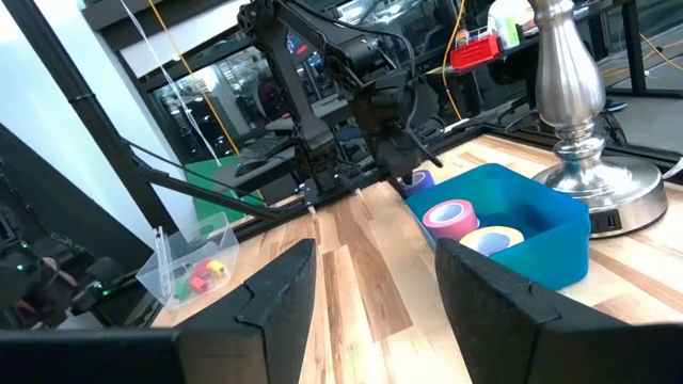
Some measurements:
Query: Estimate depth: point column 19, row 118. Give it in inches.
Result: Approx. 86.8 inches.
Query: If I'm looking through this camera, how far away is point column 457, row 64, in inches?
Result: Approx. 90.6 inches.
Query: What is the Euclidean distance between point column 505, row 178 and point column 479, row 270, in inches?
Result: Approx. 14.9 inches.
